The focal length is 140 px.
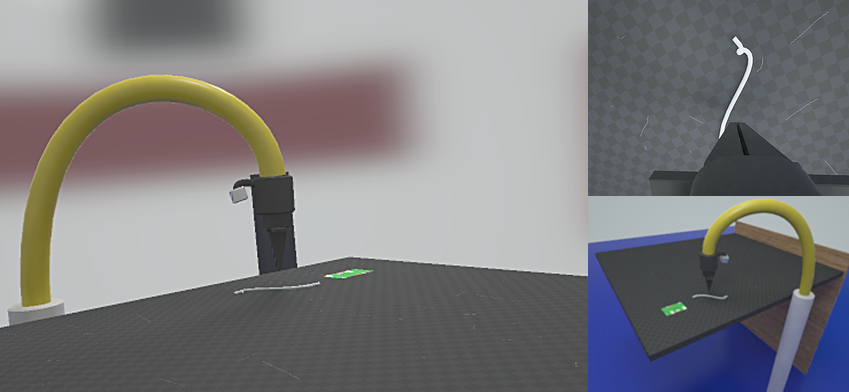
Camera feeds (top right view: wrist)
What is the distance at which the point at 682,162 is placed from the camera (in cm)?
19.1

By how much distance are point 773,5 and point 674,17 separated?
0.103m

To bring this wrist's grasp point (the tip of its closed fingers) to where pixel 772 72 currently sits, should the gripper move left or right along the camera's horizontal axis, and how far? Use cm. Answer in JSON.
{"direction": "right", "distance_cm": 4.2}

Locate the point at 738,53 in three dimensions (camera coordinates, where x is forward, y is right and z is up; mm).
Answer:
(149, 21, 48)

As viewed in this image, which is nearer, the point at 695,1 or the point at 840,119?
the point at 695,1

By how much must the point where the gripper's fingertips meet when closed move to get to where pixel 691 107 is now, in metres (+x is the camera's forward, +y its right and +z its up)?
(0.035, -0.051, 0.014)

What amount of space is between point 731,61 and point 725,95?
3.9 cm

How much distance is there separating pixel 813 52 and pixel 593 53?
246 millimetres

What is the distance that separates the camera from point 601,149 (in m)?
0.193

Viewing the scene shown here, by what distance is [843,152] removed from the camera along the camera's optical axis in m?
0.175

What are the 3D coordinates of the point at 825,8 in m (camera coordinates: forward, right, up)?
(0.140, 0.107, 0.089)

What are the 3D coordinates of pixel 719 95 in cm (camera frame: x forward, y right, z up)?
(16.6, 0.1, 0.4)

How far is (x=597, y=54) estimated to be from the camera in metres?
0.162

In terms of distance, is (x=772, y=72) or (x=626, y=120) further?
(x=626, y=120)

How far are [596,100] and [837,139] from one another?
0.300 m

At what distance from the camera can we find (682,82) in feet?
0.541

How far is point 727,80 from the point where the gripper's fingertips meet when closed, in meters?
0.053

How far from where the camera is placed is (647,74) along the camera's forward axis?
0.541 feet

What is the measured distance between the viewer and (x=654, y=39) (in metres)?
0.155

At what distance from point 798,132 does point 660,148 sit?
0.586ft

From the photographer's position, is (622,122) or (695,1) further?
(622,122)

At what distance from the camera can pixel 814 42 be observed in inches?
5.81

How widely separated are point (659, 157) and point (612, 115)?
0.081 m

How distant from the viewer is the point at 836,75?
0.505ft
